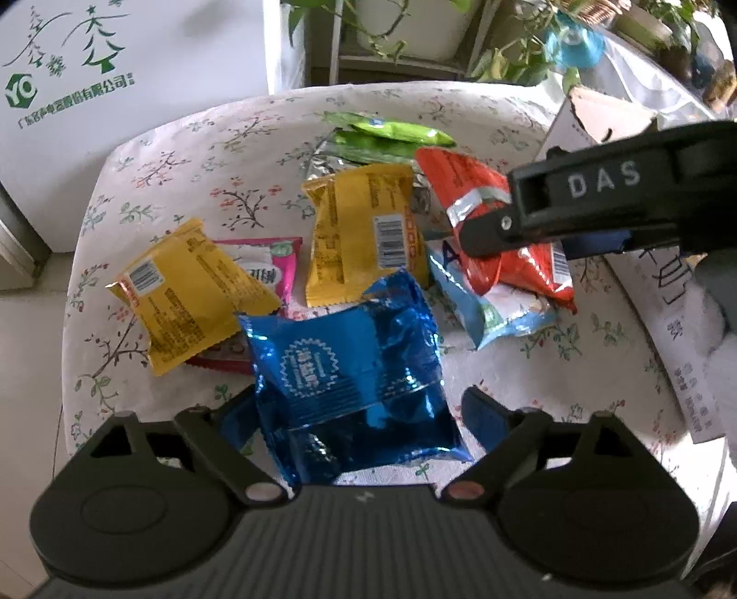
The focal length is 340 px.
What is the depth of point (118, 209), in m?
0.211
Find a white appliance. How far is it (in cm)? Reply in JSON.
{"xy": [165, 59], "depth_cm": 22.9}
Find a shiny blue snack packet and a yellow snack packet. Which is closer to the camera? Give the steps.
Shiny blue snack packet: pixel (349, 385), depth ≈ 11.5 cm
Yellow snack packet: pixel (185, 288), depth ≈ 14.5 cm
Comparison: 11.5 < 14.5
Closer to the camera: shiny blue snack packet
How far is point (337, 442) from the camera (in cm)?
11.2
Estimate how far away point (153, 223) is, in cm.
20.4
